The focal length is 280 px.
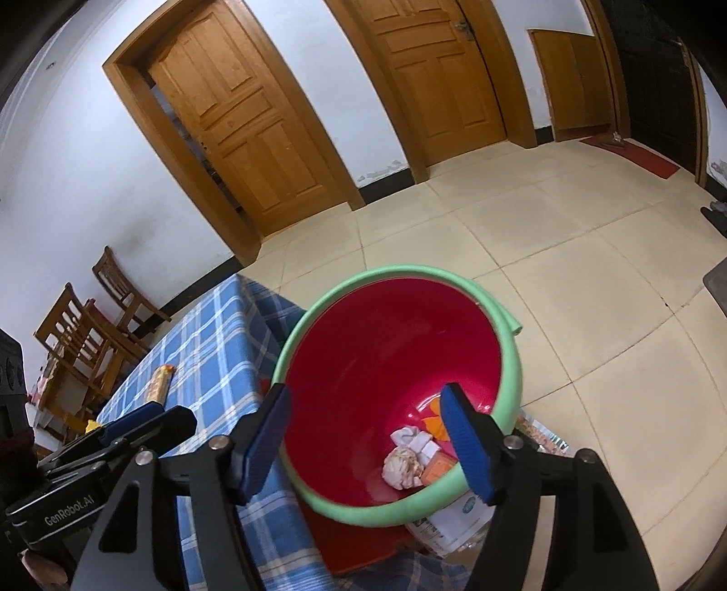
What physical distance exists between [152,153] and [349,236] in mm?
1476

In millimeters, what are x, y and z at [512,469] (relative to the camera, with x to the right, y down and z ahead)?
(42, 43, 62)

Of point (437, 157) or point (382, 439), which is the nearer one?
point (382, 439)

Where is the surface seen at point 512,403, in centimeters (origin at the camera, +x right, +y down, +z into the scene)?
(9.5, 5.6, 15.4)

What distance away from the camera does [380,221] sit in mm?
1513

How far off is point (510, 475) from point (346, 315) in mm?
281

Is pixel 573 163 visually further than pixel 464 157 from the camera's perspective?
No

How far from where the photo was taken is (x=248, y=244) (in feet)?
6.312

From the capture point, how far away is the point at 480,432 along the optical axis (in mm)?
79

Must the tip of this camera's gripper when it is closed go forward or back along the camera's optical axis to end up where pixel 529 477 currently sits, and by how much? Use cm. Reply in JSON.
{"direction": "back", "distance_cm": 7.3}

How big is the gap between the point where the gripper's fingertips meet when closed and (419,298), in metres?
0.193

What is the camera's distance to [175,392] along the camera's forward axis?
307 mm

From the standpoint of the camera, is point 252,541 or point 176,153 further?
point 176,153

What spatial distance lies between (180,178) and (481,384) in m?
1.969

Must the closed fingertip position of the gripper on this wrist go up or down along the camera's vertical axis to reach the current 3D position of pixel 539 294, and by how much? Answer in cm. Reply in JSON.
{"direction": "up", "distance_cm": 10.7}

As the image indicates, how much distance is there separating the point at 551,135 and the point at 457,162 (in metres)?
0.819

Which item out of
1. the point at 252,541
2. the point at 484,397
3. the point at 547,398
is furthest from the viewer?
the point at 547,398

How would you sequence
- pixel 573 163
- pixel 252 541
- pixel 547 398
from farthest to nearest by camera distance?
1. pixel 573 163
2. pixel 547 398
3. pixel 252 541

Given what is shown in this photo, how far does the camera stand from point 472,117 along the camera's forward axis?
60.42 inches

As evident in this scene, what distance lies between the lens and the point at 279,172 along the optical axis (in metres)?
1.733

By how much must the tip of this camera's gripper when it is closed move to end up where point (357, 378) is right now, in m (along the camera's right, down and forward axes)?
(-0.011, 0.053, 0.258)

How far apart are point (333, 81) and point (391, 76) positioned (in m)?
0.385

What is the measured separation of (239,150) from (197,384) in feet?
6.319

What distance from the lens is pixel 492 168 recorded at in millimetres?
1432

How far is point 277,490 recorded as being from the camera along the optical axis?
0.547 ft

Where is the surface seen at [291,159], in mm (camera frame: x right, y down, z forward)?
(-506, -1075, 1664)

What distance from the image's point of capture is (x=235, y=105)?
132.3 cm
